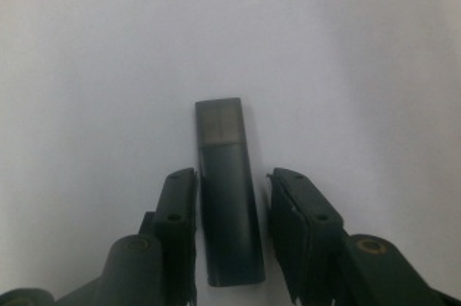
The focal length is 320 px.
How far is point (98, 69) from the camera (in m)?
0.119
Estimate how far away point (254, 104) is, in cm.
11.4
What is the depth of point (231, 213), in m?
0.088
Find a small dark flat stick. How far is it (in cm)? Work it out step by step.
Location: (228, 197)
Endpoints: (219, 99), (236, 284)
Size in the image = sqrt((236 - 219)**2 + (284 - 99)**2) = 186 px
Physical size ~ 5.3 cm
Depth = focal length * physical size / size in the image = 320 * 5.3 / 186 = 9.1 cm
